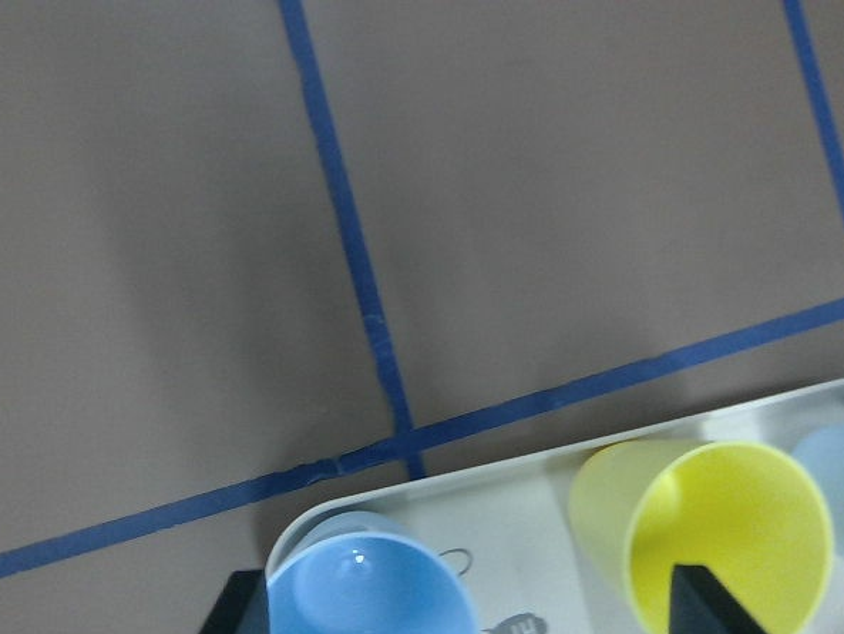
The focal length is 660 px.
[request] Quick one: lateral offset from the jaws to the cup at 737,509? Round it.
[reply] right: 11 centimeters
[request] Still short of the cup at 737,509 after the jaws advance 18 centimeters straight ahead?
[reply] no
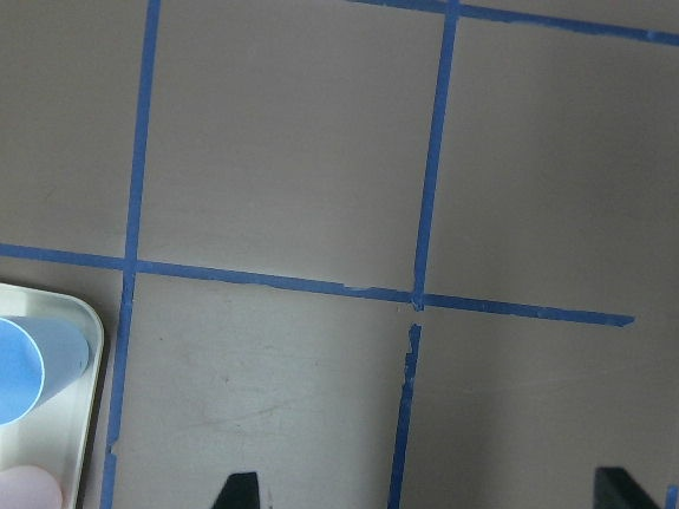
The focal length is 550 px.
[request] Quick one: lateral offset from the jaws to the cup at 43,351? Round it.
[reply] left: 24 centimeters
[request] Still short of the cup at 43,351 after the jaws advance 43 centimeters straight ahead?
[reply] no
